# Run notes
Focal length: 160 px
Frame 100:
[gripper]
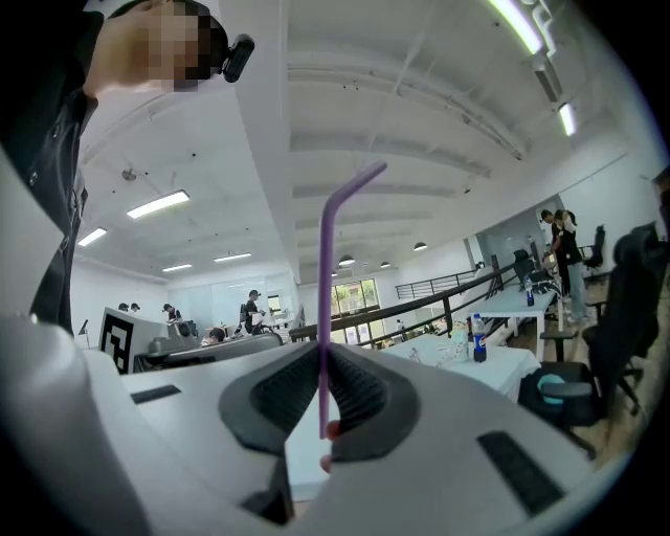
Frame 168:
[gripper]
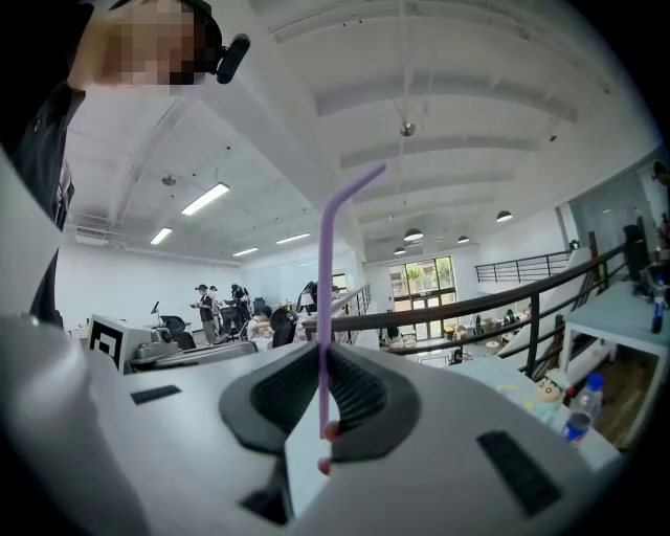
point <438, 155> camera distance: 2.61 m.
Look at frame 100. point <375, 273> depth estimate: 7.64 m.
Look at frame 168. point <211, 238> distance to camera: 4.96 m.
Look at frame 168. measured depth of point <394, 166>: 3.05 m.
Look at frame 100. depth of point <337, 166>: 2.84 m.
